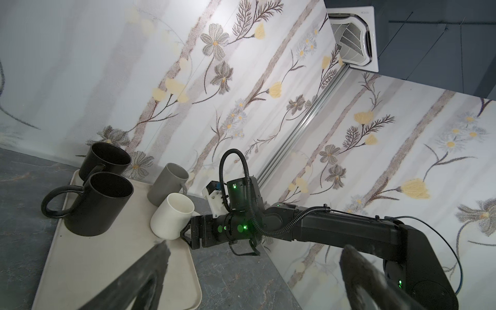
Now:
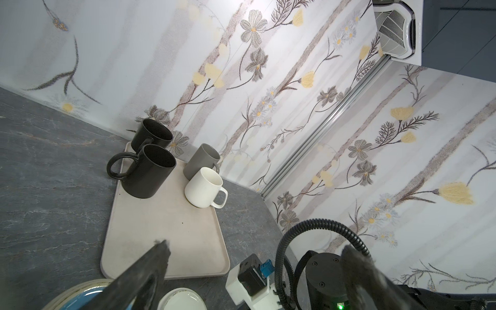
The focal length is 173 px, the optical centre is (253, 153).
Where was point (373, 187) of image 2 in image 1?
[345, 190]
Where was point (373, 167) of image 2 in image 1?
[343, 170]
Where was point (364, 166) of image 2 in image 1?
[335, 170]
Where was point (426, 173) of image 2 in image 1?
[389, 173]
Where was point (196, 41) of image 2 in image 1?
[153, 56]
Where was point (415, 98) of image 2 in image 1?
[374, 103]
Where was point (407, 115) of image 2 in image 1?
[368, 119]
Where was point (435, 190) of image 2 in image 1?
[398, 187]
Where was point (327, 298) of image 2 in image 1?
moved
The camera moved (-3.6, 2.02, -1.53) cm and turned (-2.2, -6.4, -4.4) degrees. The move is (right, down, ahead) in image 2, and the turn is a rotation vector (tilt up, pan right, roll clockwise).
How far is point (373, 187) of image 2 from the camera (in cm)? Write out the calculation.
Match in image 1: (345, 190)
Lens distortion: small
Without the rotation = (345, 190) rotated by (2.2, 6.4, 4.4) degrees = (367, 194)
Shift in y = 194 - 187 = 7 px, too small to triangulate
Estimated depth ~ 72.8 cm
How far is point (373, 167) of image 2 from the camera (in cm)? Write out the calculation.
Match in image 1: (343, 170)
Lens distortion: small
Without the rotation = (343, 170) rotated by (2.2, 6.4, 4.4) degrees = (367, 172)
Shift in x = 367 - 373 = -6 px, too small to triangulate
Estimated depth ~ 75.4 cm
